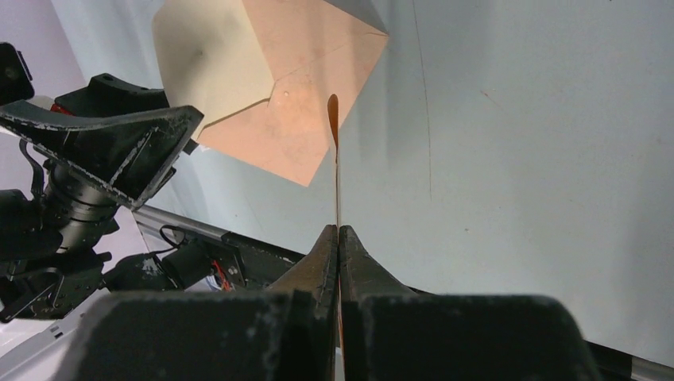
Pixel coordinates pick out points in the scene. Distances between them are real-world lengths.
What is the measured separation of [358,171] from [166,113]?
15.5 centimetres

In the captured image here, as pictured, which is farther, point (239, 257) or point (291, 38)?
point (239, 257)

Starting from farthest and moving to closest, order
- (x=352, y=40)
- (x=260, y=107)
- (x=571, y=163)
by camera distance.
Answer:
1. (x=260, y=107)
2. (x=352, y=40)
3. (x=571, y=163)

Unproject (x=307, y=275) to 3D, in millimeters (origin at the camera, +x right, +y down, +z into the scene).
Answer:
(-8, 22, 90)

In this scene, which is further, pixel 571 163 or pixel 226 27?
pixel 226 27

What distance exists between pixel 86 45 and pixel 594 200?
2.381 ft

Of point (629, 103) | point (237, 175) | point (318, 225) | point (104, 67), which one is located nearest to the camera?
point (629, 103)

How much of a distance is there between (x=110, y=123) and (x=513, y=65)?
0.829ft

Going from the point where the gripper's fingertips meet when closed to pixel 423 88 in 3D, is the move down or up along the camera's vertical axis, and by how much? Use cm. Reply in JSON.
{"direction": "up", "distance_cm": 8.8}

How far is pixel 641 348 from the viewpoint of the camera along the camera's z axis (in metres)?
0.211

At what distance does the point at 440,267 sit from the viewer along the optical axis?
0.942ft

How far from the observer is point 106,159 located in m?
0.234

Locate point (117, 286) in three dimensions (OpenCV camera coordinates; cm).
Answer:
(-30.0, 12.8, 45.7)

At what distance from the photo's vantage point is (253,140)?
30.4 centimetres

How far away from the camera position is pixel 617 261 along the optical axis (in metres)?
0.201

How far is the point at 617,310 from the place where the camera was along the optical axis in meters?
0.212

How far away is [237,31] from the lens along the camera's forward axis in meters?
0.256

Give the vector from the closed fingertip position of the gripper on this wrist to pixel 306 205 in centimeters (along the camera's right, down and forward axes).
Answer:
(-3.5, -0.3, 21.8)

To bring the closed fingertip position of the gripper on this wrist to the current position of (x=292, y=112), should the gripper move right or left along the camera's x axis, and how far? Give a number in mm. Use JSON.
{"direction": "left", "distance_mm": 39}

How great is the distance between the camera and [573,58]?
6.91 inches

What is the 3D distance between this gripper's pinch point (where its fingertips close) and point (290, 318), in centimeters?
11.7

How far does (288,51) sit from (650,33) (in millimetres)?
213

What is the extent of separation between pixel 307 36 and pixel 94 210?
22.9 cm

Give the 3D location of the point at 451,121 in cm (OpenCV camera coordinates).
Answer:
(7.6, -4.8, 23.0)

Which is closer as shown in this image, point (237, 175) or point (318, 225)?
point (318, 225)

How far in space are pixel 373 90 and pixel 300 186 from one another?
14.1cm

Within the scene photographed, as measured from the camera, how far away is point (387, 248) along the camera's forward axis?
1.039 feet
